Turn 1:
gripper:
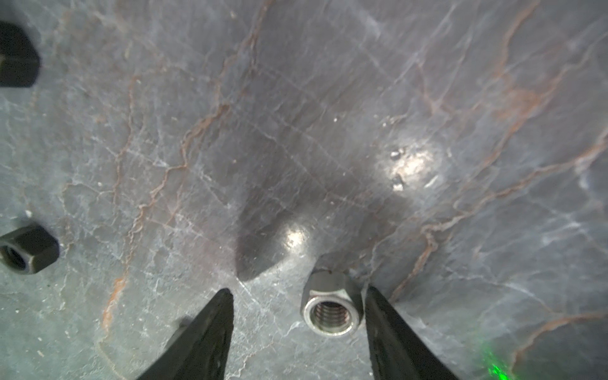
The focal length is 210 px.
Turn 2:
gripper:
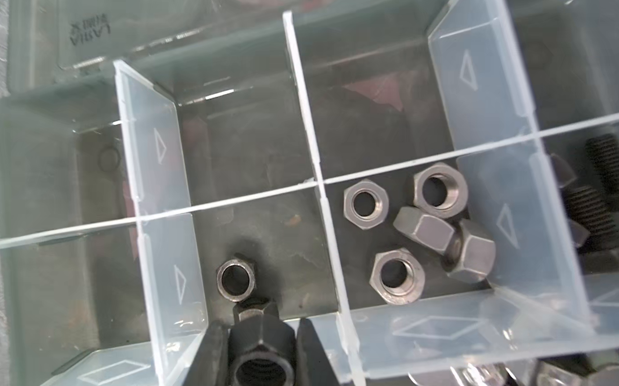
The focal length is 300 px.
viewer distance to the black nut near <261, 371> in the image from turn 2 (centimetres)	9.0
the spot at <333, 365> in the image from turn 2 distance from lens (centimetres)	11.7
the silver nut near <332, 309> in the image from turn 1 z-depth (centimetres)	9.4
